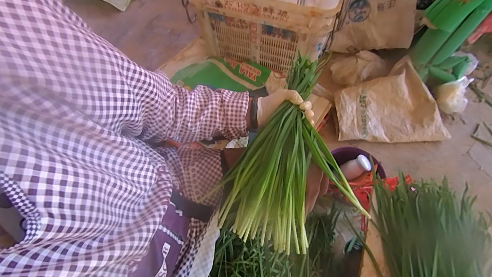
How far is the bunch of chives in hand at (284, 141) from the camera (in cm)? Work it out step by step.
Edges: (298, 52), (298, 254)
True size ~ 41.0 cm
Apparent size = 254 - 52 = 202 px
Focal length ~ 230 px
Depth = focal length * true size / apparent size = 230 * 41.0 / 202 = 46.7 cm
